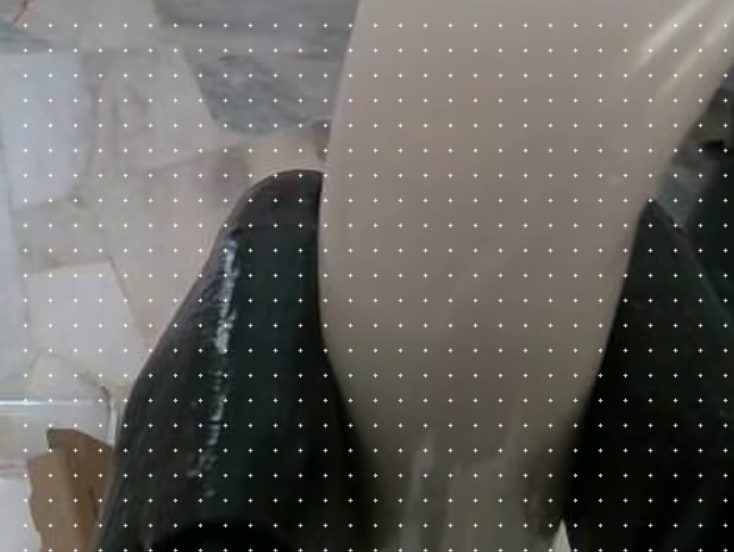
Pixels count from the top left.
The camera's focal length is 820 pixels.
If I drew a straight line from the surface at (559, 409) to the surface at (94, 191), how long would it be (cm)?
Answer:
107.0 cm
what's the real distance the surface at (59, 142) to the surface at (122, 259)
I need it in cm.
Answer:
24.1 cm
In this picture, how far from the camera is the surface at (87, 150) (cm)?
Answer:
111.3 cm
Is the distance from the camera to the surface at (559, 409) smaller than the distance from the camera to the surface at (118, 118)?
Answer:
yes
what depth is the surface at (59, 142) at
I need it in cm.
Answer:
111.3 cm
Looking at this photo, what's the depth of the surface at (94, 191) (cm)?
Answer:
106.1 cm
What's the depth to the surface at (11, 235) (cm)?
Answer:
99.0 cm
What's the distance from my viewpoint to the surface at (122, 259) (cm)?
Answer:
99.3 cm
